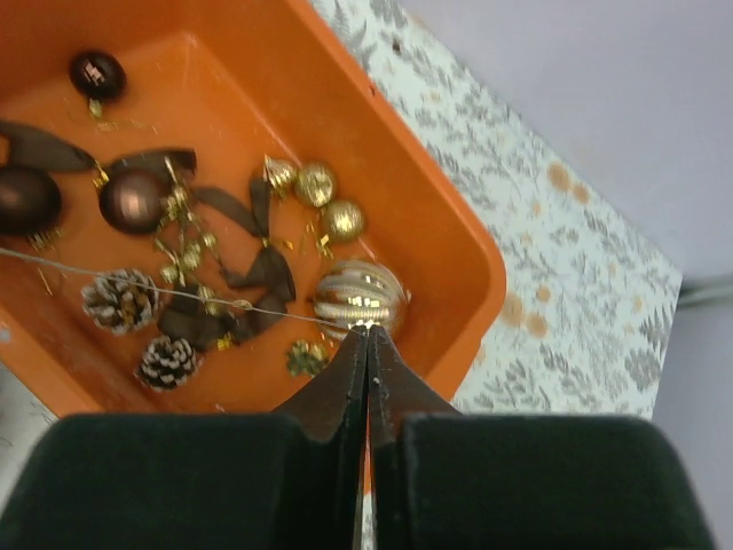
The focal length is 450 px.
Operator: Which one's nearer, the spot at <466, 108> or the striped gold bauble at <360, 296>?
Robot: the striped gold bauble at <360, 296>
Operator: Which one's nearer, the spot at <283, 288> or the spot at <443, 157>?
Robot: the spot at <283, 288>
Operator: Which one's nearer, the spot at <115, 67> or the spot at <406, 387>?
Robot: the spot at <406, 387>
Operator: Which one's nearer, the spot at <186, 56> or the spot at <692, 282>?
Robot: the spot at <186, 56>
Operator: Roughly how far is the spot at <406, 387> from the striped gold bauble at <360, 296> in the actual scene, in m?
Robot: ~0.241 meters
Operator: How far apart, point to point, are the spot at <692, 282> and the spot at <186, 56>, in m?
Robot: ~0.698 meters
